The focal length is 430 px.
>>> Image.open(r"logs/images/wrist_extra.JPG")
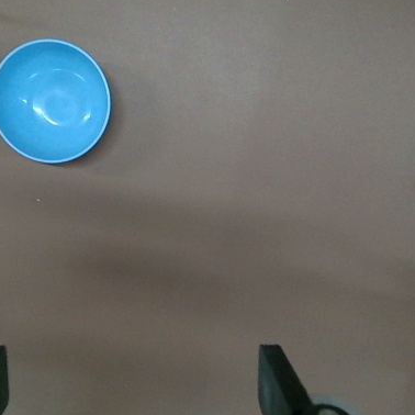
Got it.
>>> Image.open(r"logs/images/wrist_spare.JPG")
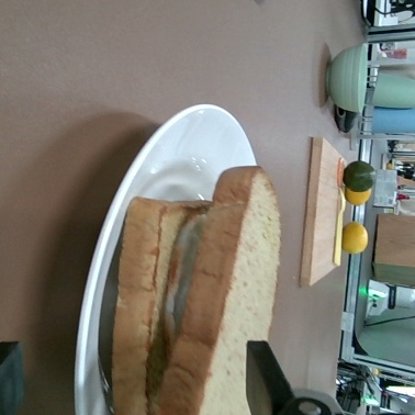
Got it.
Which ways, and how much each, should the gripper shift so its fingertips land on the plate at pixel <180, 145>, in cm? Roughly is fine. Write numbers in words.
right two centimetres, up eight centimetres, forward seven centimetres

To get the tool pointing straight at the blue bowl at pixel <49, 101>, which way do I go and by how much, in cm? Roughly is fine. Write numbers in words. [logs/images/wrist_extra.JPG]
left twelve centimetres, up fourteen centimetres

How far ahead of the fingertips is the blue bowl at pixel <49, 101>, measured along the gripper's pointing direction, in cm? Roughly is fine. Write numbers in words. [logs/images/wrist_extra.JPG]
thirty-six centimetres

